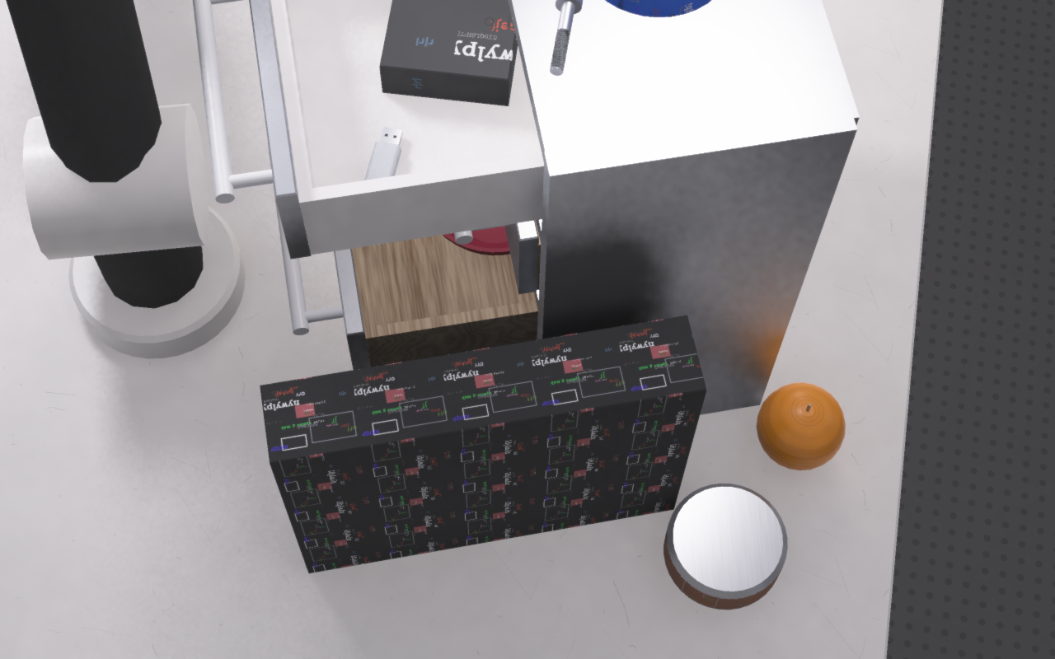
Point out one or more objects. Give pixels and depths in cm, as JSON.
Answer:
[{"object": "can", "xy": [724, 546], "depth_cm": 113.5}, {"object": "box", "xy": [485, 442], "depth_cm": 100.0}]

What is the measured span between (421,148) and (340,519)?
0.259 m

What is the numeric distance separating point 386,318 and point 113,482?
24.4cm

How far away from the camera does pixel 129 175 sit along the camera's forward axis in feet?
3.522

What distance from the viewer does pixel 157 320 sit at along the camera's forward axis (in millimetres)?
1207

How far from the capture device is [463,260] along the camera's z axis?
3.770ft

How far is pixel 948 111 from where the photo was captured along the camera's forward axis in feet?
7.569

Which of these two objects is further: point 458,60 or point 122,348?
point 122,348

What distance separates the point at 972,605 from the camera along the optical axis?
78.32 inches

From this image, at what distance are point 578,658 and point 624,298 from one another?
0.277m

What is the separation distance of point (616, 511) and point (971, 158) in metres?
1.295

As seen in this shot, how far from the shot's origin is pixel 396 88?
98.8 cm

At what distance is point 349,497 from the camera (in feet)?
3.410

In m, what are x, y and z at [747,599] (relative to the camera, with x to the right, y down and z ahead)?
(0.153, 0.188, 1.131)

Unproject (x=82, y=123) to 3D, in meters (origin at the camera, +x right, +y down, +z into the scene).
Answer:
(-0.283, -0.132, 1.036)

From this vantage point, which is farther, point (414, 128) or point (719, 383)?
point (719, 383)

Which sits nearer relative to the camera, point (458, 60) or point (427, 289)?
point (458, 60)

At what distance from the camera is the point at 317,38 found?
1.012 m
